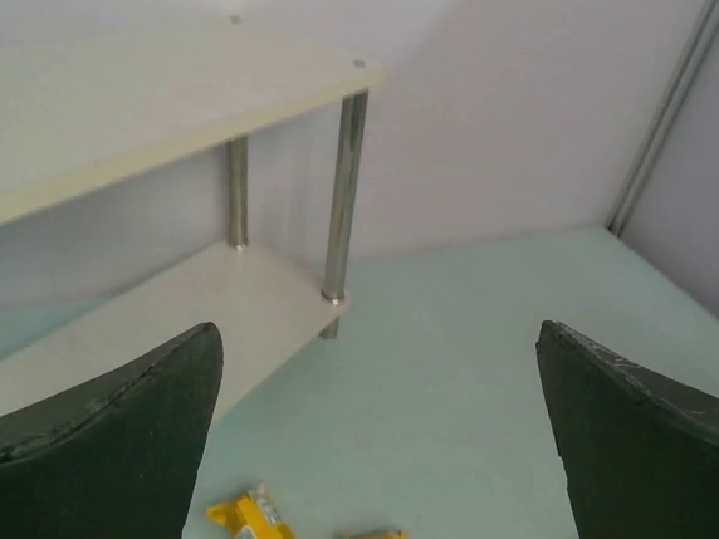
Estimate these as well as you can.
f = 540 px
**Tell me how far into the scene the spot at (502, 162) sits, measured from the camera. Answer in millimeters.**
843

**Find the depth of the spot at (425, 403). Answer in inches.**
24.9

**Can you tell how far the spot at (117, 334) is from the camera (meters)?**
0.579

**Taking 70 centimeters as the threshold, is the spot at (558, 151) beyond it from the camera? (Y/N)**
Y

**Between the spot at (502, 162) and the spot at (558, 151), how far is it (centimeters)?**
11.1

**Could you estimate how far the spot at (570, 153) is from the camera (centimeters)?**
89.0

